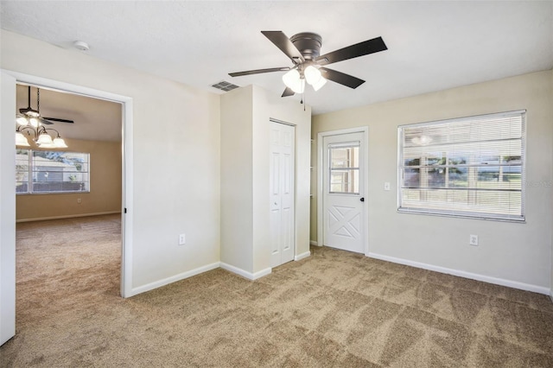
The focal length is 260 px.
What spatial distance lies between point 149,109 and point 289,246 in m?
2.61

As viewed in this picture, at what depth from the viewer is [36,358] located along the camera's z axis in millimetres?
1865

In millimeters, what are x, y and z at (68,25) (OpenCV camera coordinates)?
(-1589, -1213, 2016)

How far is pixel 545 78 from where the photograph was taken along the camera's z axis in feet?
9.36

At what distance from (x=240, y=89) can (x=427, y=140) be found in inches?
105

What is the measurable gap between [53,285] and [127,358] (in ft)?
6.43

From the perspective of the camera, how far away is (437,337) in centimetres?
212

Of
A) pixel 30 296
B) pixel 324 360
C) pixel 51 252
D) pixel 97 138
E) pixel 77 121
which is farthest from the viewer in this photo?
pixel 97 138

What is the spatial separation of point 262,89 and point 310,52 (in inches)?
54.9

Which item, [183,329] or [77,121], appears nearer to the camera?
[183,329]

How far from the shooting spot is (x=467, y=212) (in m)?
3.38

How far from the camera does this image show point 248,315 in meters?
2.44

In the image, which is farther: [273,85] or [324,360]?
[273,85]

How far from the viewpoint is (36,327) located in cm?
222

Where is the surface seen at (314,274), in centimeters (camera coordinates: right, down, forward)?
(51, 119, 347)

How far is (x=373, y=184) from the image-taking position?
4.16m

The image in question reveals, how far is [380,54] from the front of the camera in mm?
2465

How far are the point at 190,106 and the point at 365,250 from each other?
11.1ft

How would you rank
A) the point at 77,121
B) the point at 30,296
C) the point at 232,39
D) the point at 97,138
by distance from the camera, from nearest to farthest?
1. the point at 232,39
2. the point at 30,296
3. the point at 77,121
4. the point at 97,138

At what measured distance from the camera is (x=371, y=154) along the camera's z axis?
4.17 metres

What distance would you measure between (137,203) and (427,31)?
3.16 metres

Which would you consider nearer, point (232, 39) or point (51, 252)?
point (232, 39)

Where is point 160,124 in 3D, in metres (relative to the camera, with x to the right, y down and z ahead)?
(-1.35, -0.69, 3.07)
